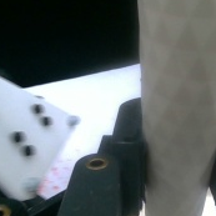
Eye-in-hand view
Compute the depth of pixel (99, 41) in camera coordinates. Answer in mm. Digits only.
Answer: 1092
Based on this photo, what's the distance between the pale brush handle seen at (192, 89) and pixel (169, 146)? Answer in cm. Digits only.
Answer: 2
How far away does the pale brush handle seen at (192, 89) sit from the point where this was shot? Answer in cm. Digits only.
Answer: 6
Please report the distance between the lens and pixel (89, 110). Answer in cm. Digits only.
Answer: 38
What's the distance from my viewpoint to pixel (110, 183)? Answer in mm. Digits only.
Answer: 65
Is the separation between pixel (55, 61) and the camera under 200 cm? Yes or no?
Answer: yes
